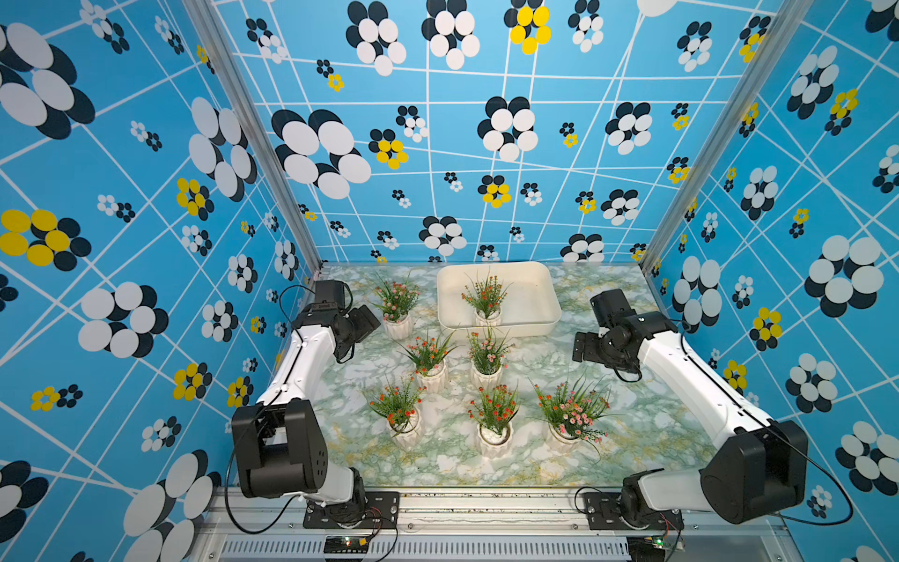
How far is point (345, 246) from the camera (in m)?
1.215
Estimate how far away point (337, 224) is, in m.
1.137
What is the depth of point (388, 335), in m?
1.019
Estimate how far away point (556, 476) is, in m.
0.799
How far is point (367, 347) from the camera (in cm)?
101.9
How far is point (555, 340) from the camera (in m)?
1.036
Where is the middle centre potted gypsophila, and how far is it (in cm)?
(487, 351), 86.2 cm
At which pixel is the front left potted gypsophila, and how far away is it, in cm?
(400, 405), 78.8 cm
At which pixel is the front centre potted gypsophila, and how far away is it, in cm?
(495, 411), 74.0 cm
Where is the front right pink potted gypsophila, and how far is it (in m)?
(574, 414), 0.734 m
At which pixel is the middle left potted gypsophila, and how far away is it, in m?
(429, 355), 0.849 m
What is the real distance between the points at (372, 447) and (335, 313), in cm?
39.1
